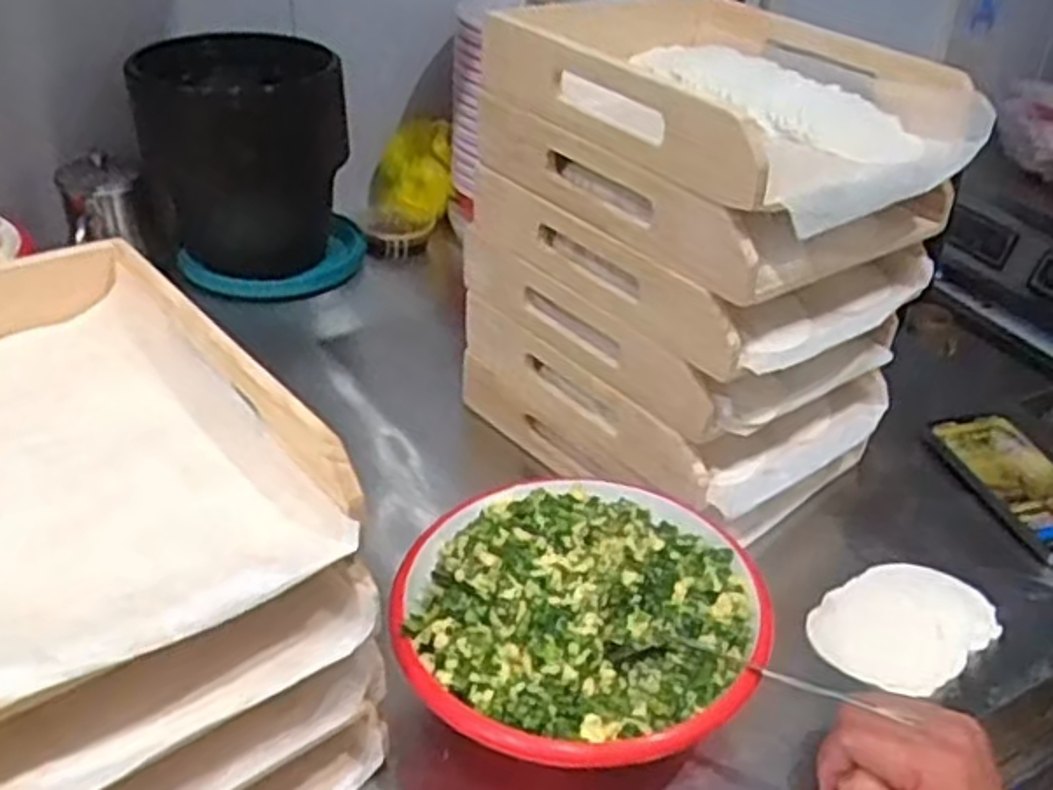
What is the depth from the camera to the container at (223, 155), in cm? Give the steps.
Opposite edges: (236, 31), (236, 277)
True size across the view ≈ 22.1 cm
Apparent size = 277 − 31 = 246 px
Focal length ≈ 980 px
Depth = focal length × true size / apparent size = 980 × 22.1 / 246 = 88.0 cm
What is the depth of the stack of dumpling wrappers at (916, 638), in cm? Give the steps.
Opposite edges: (805, 629), (1002, 629)
True size across the view ≈ 12.5 cm
Apparent size = 1002 − 805 = 197 px
Depth = focal length × true size / apparent size = 980 × 12.5 / 197 = 62.2 cm
